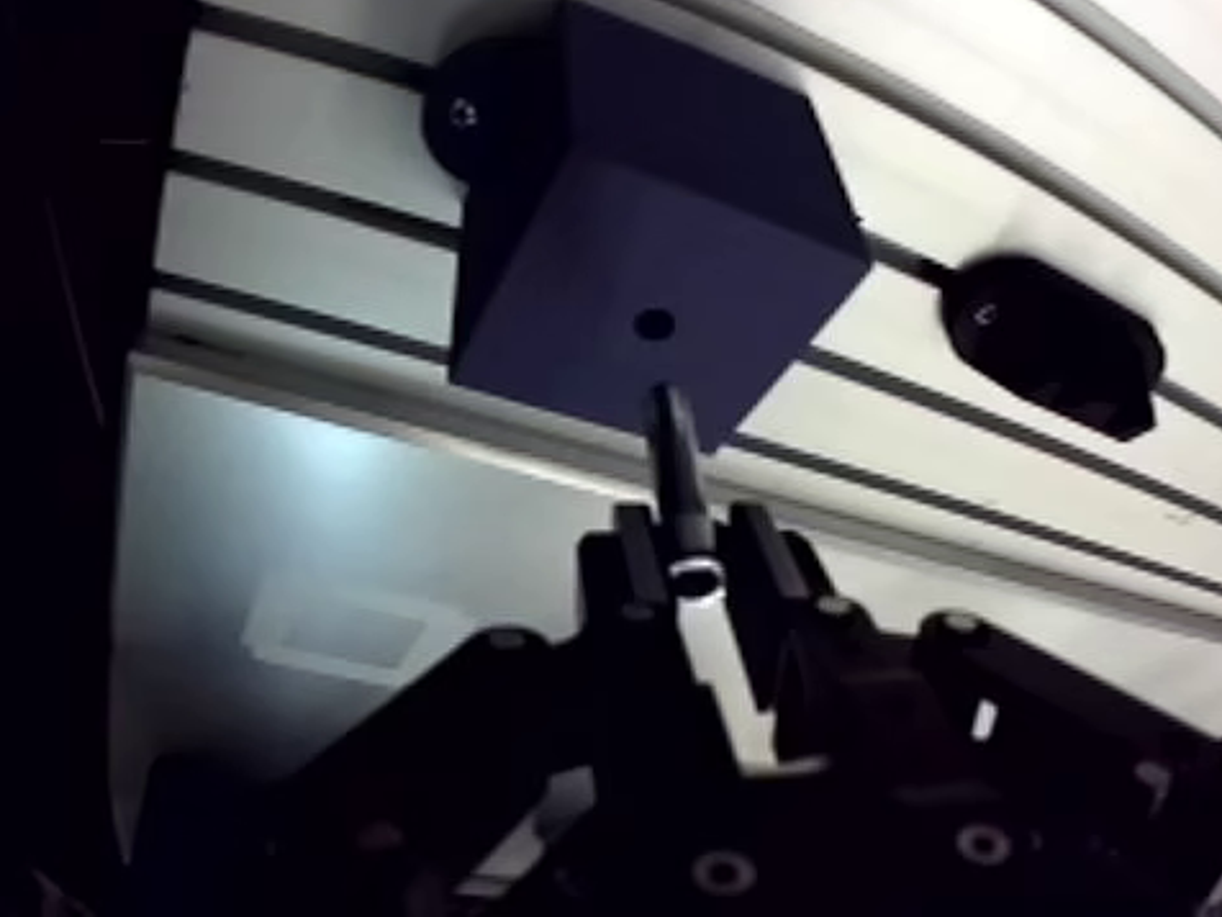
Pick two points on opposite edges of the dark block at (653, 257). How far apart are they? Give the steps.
Physical size ~ 9.8 cm
Edge pixels: (610, 425), (707, 55)
Apparent size = sqrt((707 - 610)**2 + (425 - 55)**2) = 383 px
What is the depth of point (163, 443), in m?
0.349
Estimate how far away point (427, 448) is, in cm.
35.2
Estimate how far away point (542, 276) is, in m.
0.211
